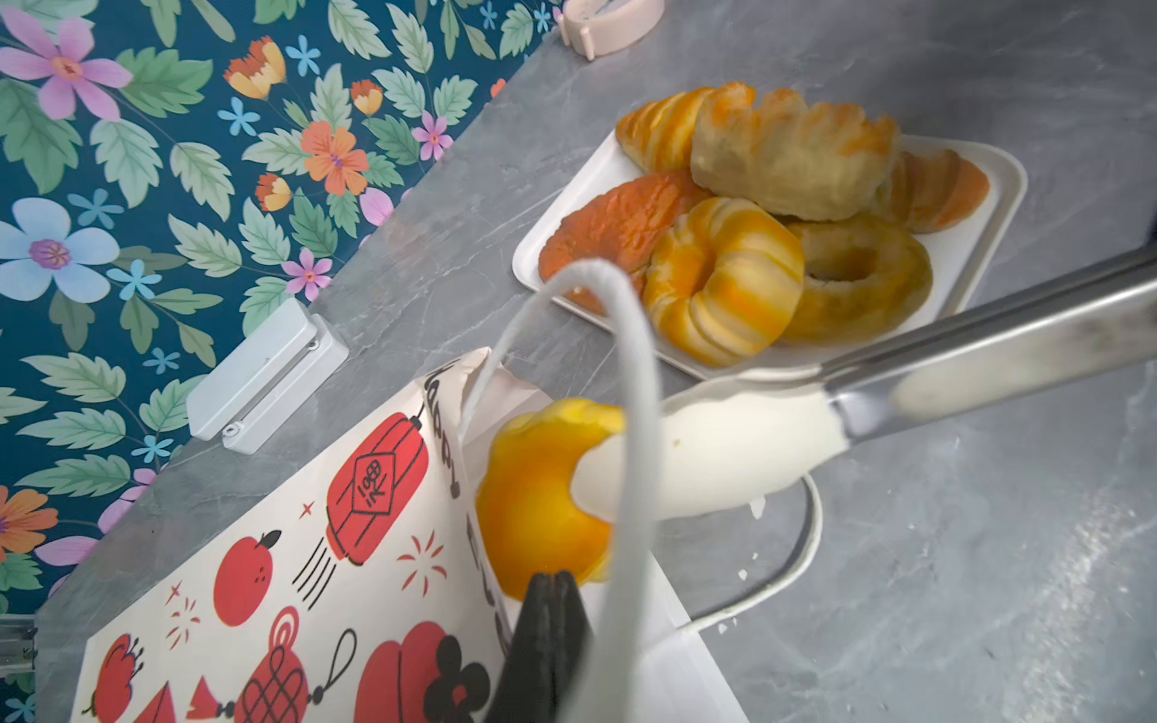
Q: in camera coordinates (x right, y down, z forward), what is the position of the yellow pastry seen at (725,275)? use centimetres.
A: (8.9, -4.5, 21.1)
